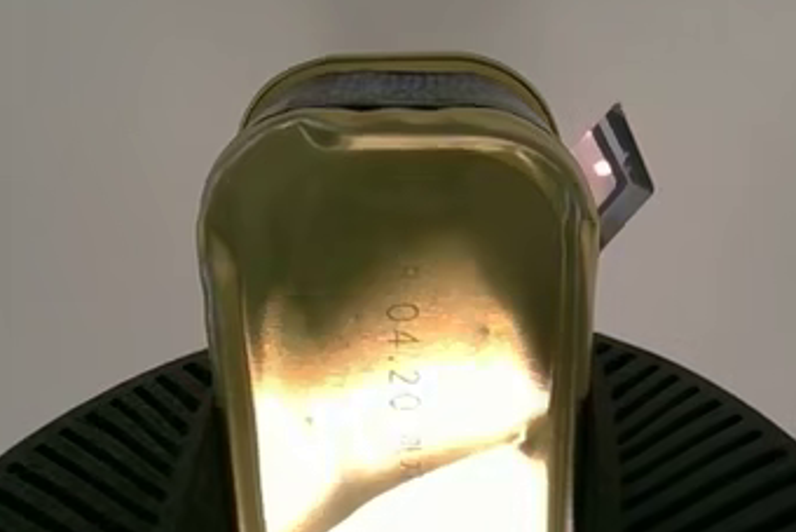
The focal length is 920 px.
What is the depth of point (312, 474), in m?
0.12
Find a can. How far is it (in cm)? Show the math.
Position in the image: (401, 415)
Edge pixels: (218, 395), (585, 385)
Size in pixels = √((585 − 218)² + (395 − 385)²) = 367 px
Actual size ≈ 4.6 cm
Distance = focal length × actual size / size in pixels = 920 × 4.6 / 367 = 11.5 cm
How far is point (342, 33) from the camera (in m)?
0.28
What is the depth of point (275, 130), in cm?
10.3
